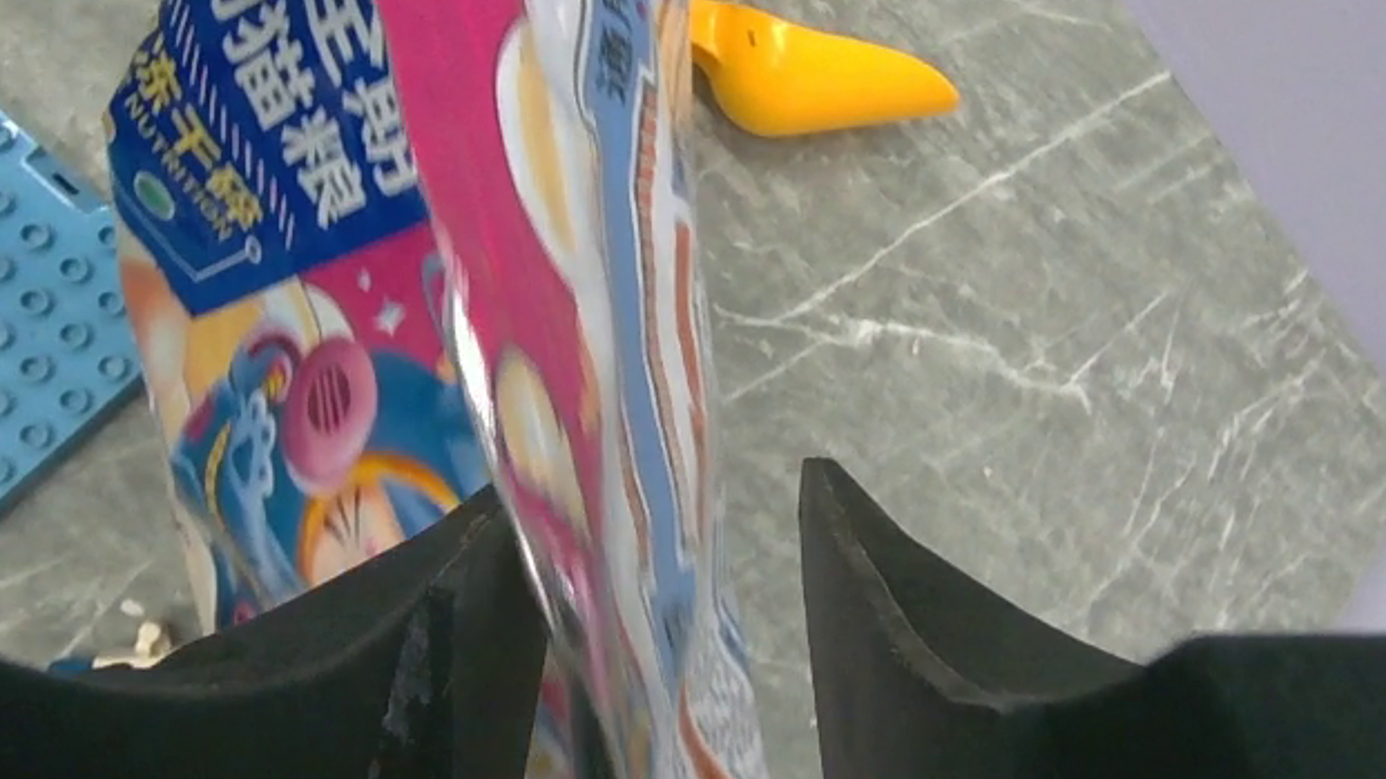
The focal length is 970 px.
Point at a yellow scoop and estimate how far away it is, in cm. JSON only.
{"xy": [822, 77], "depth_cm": 41.7}
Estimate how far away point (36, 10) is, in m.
0.350
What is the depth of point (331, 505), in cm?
19.8
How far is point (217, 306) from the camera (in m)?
0.219
